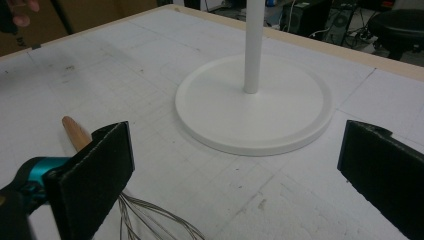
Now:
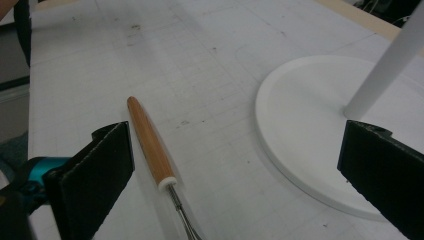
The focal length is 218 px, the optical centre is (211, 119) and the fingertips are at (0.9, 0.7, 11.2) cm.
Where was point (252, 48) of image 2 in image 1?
[173, 64]
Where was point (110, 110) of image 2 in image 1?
[47, 134]
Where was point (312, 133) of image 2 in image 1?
[222, 109]
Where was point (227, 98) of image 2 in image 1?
[154, 102]
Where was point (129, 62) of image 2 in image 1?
[65, 94]
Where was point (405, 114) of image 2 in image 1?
[288, 82]
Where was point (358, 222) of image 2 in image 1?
[263, 160]
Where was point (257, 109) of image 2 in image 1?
[176, 103]
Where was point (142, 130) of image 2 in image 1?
[78, 141]
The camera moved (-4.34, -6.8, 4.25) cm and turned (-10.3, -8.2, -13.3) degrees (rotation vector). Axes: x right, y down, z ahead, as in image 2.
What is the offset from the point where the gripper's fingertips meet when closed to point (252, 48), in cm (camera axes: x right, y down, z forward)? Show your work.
Same point in image 1: (173, 64)
Lens distortion: small
Without the rotation = (173, 64) rotated by (10.3, 8.2, 13.3) degrees = (222, 17)
Disparity in y = 17 - 48 = -31 px
Pixels from centre = 17 - 119 = -102 px
Depth = (focal length * move down - pixels from centre * move ahead) / disparity = (218 * (-6.8) - (-102) * 4.25) / (-31) = (-1482.4 - (-433.5)) / (-31) = -1048.9 / (-31) = 33.8 cm
Right of the camera = (x - centre x) * depth / focal length = (252 - 211) * 33.8 / 218 = 6.4 cm
Down from the camera = (y - centre y) * depth / focal length = (48 - 119) * 33.8 / 218 = -11.0 cm
From the fingertips = (right, down, depth) - fingertips = (6.4, -11.0, 33.8) - (0.9, 0.7, 11.2) = (5.5, -11.7, 22.6) cm
Between the fingers? no
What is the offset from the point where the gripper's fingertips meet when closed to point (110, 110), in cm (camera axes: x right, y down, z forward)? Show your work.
Same point in image 1: (47, 134)
Lens distortion: small
Without the rotation = (47, 134) rotated by (10.3, 8.2, 13.3) degrees = (94, 63)
Disparity in y = 63 - 110 = -47 px
Pixels from centre = 63 - 119 = -56 px
Depth = (focal length * move down - pixels from centre * move ahead) / disparity = (218 * (-6.8) - (-56) * 4.25) / (-47) = (-1482.4 - (-238)) / (-47) = -1244.4 / (-47) = 26.5 cm
Right of the camera = (x - centre x) * depth / focal length = (110 - 211) * 26.5 / 218 = -12.3 cm
Down from the camera = (y - centre y) * depth / focal length = (110 - 119) * 26.5 / 218 = -1.1 cm
From the fingertips = (right, down, depth) - fingertips = (-12.3, -1.1, 26.5) - (0.9, 0.7, 11.2) = (-13.2, -1.8, 15.3) cm
Between the fingers? no
